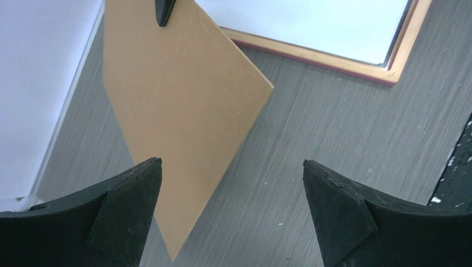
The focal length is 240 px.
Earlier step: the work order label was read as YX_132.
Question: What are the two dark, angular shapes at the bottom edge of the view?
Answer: The gripper's fingers

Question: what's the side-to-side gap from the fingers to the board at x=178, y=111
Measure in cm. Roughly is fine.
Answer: 5cm left

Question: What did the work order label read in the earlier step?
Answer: YX_132

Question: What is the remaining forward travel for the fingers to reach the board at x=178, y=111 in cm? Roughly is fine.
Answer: 9cm

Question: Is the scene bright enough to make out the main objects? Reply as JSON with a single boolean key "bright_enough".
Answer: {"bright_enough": true}

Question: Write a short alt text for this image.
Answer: Gripper above a tan panel on a grey surface

